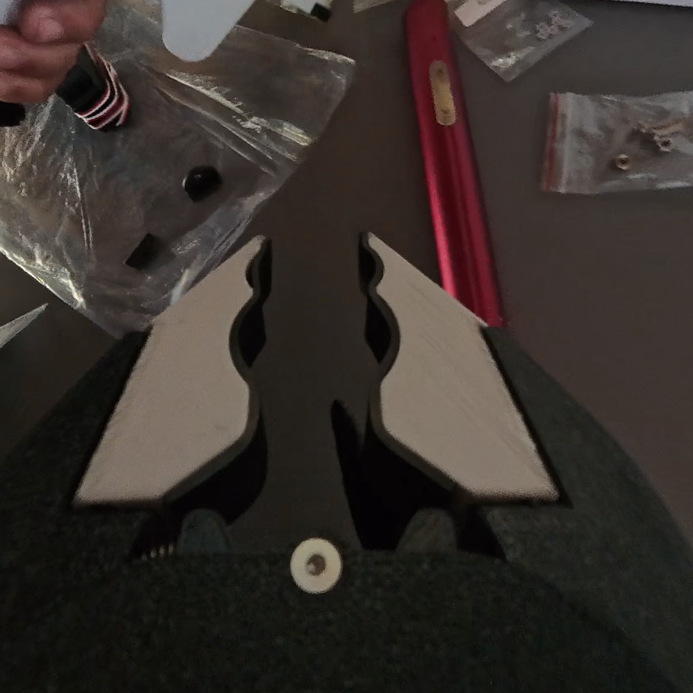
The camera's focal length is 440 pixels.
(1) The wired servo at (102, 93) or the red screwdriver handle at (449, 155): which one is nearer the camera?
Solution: The red screwdriver handle.
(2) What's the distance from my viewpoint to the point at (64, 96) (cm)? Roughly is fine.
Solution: 20 centimetres.
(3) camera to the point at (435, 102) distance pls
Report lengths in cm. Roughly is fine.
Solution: 17 centimetres.
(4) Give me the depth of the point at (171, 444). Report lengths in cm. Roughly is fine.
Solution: 7 centimetres.
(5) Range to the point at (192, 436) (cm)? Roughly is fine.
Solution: 7 centimetres.
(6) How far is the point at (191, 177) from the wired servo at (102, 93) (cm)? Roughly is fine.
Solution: 7 centimetres.
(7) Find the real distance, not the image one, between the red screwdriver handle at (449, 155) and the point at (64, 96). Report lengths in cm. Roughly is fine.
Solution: 19 centimetres.
